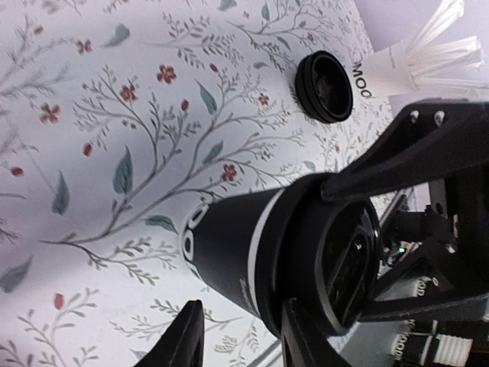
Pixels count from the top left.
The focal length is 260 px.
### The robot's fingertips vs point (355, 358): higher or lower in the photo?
Higher.

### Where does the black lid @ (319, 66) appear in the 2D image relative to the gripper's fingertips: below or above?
Above.

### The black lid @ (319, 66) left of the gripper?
No.

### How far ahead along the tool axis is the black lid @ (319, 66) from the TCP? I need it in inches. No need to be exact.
10 inches.

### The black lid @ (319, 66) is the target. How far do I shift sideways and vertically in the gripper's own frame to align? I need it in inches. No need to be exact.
4 inches right, then 3 inches up.

